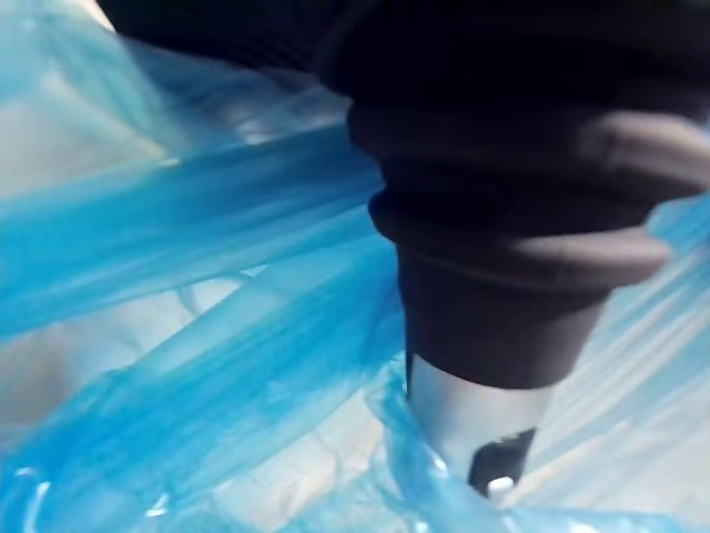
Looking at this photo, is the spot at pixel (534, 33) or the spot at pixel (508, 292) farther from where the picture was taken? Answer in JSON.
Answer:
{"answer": "spot at pixel (508, 292)"}
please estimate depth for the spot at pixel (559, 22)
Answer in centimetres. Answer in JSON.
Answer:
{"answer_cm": 4.3}
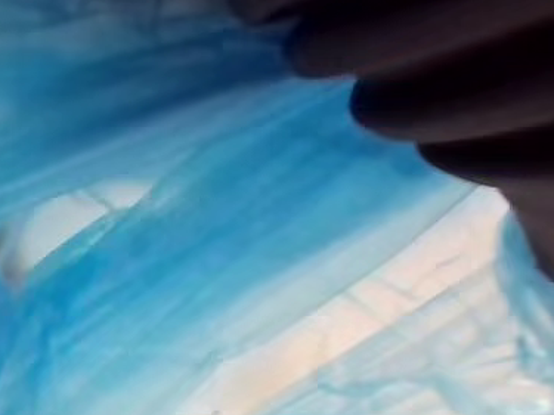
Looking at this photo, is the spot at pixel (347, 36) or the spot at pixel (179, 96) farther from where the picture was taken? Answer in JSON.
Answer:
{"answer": "spot at pixel (179, 96)"}
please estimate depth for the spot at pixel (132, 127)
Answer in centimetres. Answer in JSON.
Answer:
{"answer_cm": 16.6}
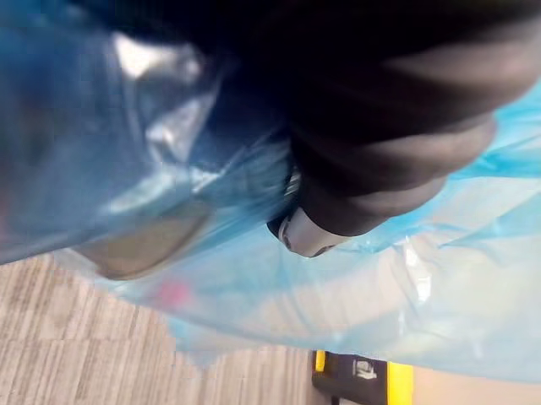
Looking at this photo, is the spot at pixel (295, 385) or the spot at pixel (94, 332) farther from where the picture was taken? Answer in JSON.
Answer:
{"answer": "spot at pixel (295, 385)"}
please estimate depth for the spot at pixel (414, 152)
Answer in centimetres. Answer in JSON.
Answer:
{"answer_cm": 6.0}
